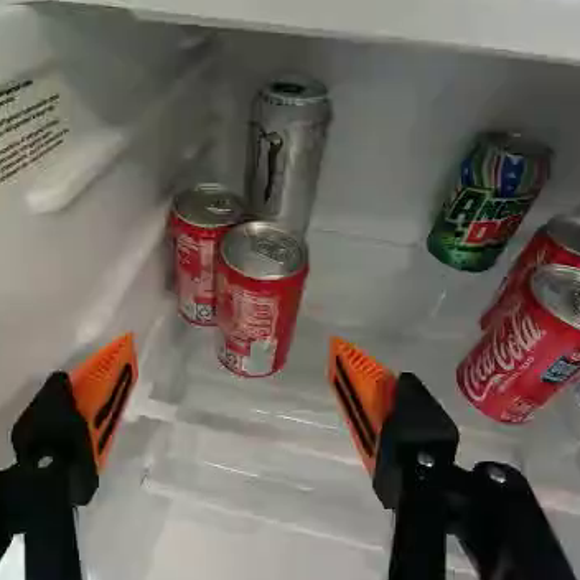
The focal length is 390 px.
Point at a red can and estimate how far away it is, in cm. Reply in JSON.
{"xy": [259, 300], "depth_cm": 24.1}
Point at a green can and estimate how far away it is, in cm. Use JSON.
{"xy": [486, 205], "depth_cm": 34.1}
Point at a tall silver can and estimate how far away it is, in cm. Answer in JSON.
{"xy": [287, 157], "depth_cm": 31.0}
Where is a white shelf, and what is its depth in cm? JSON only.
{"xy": [381, 2], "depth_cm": 10.4}
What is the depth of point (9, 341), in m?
0.160
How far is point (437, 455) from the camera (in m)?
0.121
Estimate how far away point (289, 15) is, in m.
0.111
